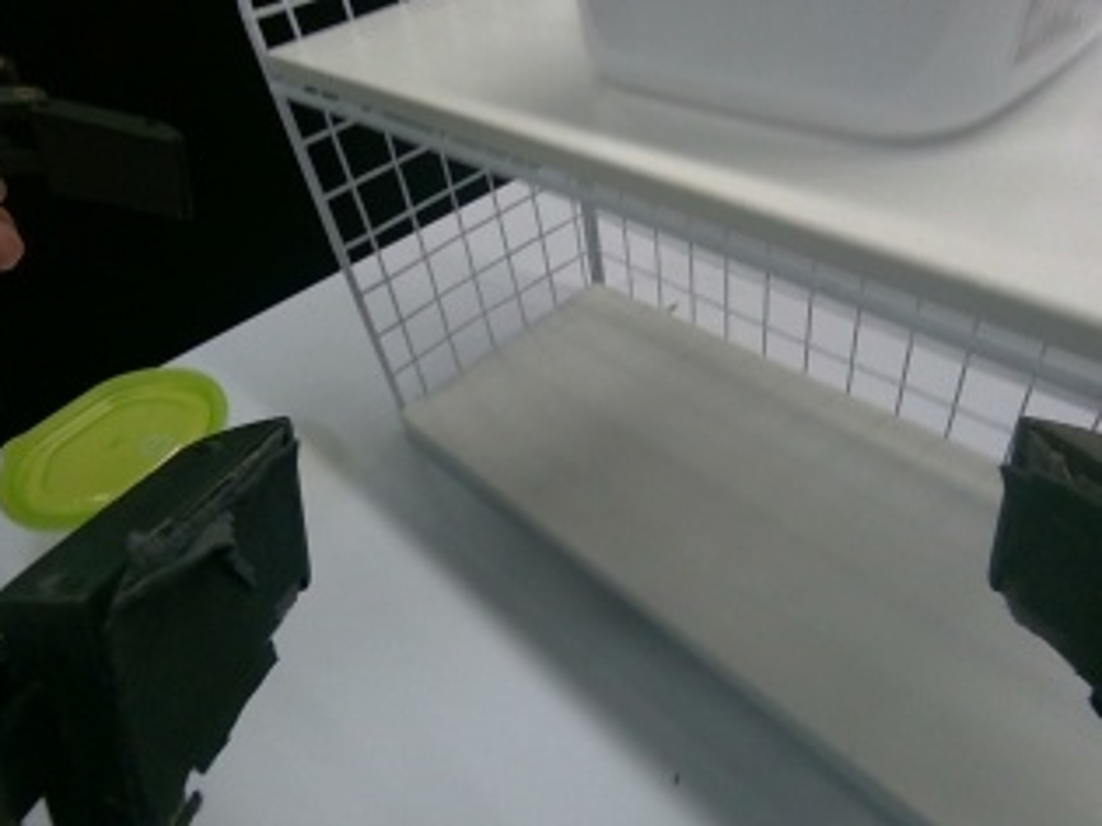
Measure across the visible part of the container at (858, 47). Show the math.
True size ≈ 11.0 cm
Opposite edges: (596, 64), (1065, 64)
Size in the image = 1065 - 596 = 469 px
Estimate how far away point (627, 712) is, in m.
0.286
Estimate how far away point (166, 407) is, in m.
0.379
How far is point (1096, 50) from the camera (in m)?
0.186
